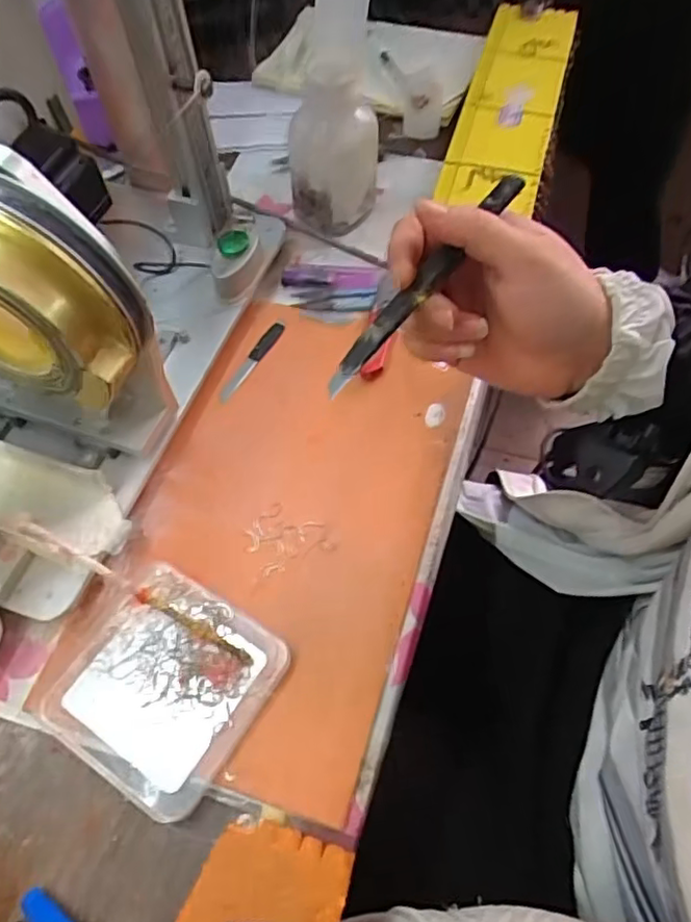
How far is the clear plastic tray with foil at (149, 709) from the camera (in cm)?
35.8
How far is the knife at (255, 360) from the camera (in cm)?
47.4
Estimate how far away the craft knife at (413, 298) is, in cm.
29.9
